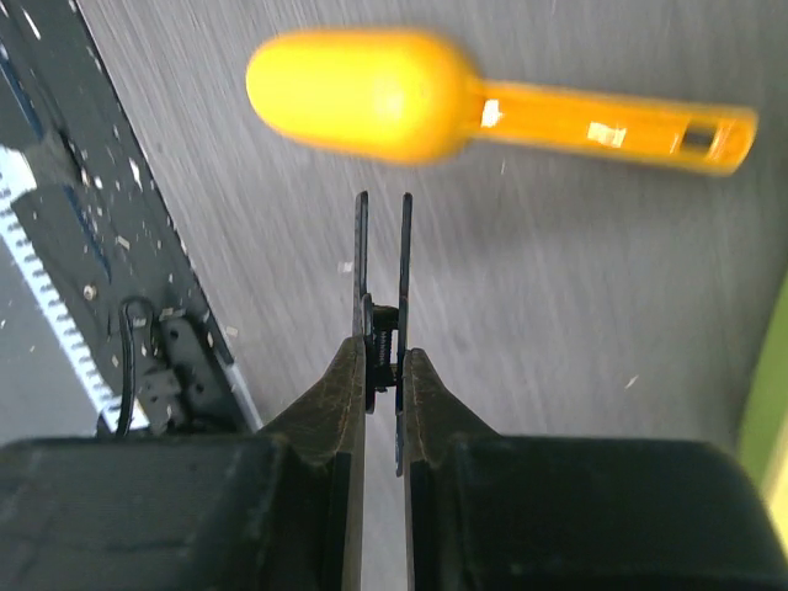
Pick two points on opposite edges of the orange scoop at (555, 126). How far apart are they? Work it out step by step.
Real size ~ 22.7 cm
Edge pixels: (249, 65), (741, 163)
Apparent size = sqrt((741 - 249)**2 + (163 - 65)**2) = 502 px
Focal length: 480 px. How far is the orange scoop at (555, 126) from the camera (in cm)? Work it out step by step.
Distance = focal length * real size / apparent size = 480 * 22.7 / 502 = 21.7 cm
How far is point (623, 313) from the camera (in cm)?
25.4
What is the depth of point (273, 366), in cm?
31.2
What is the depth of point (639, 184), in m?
0.231
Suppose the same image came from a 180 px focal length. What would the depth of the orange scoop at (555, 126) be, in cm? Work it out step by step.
Distance = focal length * real size / apparent size = 180 * 22.7 / 502 = 8.1 cm
